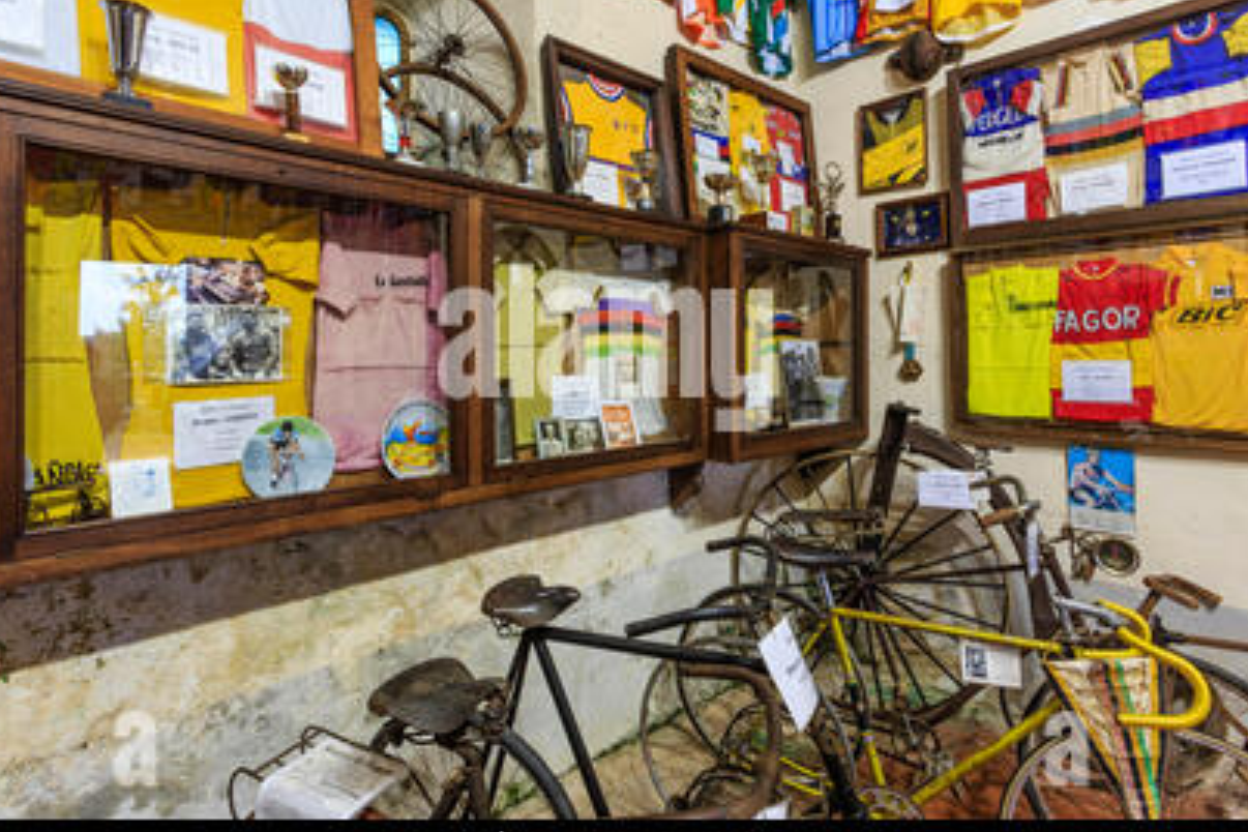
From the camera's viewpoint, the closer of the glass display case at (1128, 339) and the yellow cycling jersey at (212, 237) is the yellow cycling jersey.
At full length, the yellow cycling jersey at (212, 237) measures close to 2ft.
